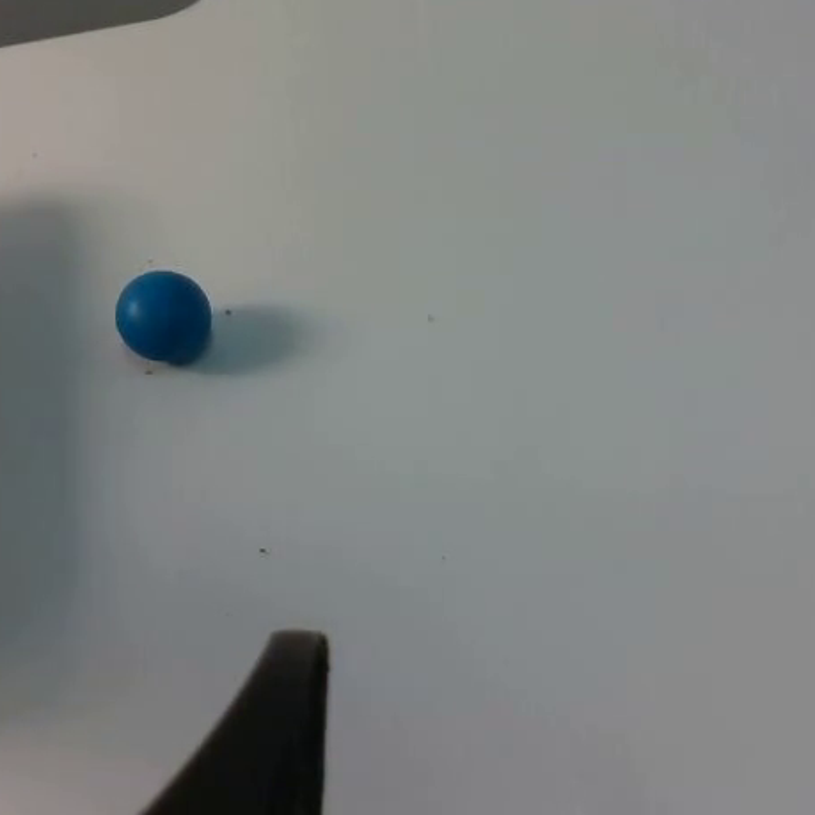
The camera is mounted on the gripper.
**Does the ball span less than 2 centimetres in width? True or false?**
false

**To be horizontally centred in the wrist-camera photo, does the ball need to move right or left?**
right

